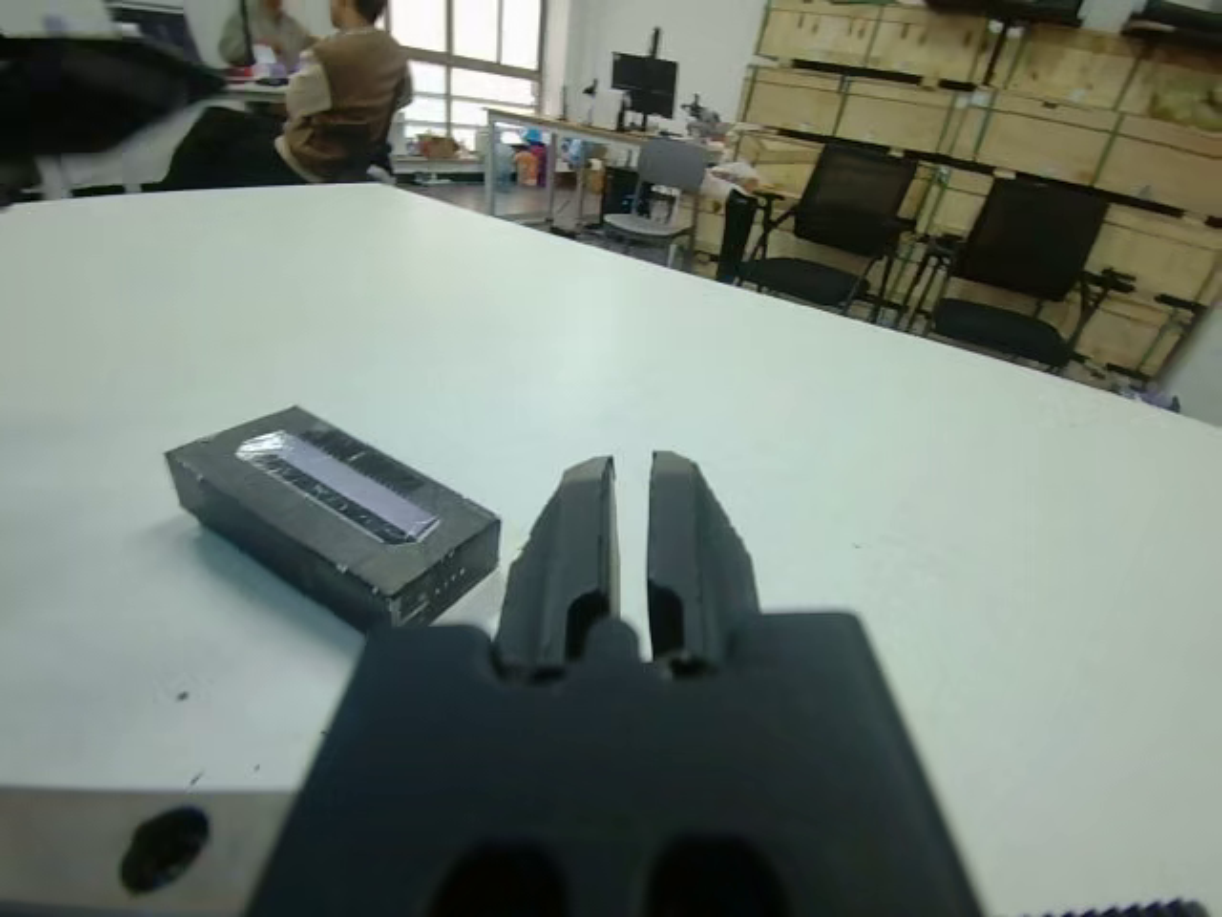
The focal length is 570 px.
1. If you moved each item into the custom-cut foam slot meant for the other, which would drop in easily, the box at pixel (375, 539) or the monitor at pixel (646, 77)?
the box
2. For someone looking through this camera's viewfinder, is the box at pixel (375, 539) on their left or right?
left
